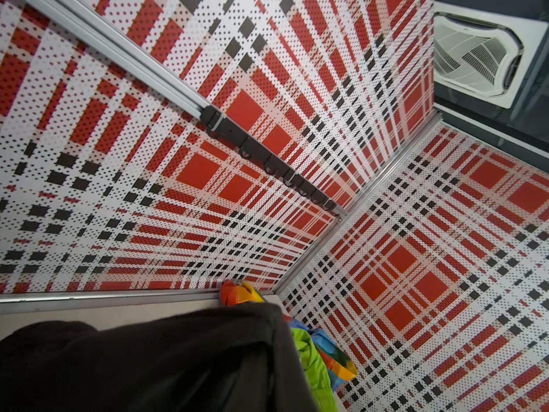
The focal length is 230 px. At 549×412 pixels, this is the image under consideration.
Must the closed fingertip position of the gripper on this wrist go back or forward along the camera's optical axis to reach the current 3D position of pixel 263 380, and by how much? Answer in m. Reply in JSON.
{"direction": "back", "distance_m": 0.030}

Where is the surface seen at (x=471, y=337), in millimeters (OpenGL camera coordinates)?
(592, -370, -710)

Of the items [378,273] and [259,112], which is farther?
[378,273]

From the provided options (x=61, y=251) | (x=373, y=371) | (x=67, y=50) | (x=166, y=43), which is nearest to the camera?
(x=67, y=50)

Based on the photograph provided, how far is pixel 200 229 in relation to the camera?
23.75 inches

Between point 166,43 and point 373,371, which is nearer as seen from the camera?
point 166,43

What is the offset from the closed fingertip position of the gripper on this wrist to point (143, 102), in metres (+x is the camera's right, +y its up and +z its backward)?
(-0.194, 0.196, -0.247)

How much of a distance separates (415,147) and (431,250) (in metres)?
0.36

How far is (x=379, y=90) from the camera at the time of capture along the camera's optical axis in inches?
24.45

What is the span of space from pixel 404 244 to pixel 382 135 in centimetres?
37.8

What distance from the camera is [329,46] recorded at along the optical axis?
0.45 meters

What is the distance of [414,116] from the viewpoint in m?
0.82

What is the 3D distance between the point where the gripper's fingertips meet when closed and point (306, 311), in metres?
0.99

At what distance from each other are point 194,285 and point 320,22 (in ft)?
2.37

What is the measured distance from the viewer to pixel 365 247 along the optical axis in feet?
3.05

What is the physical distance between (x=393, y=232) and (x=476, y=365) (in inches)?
16.42

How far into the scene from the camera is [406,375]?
0.77 metres

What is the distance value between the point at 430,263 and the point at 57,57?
1.02 m

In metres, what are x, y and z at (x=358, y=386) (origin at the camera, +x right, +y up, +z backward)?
(0.300, -0.601, -0.837)

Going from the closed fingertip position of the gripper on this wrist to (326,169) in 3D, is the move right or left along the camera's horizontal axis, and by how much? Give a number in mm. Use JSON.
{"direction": "right", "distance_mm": 163}

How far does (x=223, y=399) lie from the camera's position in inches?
3.17

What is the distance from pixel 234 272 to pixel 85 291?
43.8 cm

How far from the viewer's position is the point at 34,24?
23.9cm

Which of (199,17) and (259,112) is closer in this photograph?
(199,17)

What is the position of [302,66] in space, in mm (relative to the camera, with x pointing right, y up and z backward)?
(54, 253, -450)

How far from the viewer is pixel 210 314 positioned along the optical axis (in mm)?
98

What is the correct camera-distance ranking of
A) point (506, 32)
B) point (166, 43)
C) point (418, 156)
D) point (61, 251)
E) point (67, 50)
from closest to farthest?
point (67, 50)
point (166, 43)
point (61, 251)
point (418, 156)
point (506, 32)
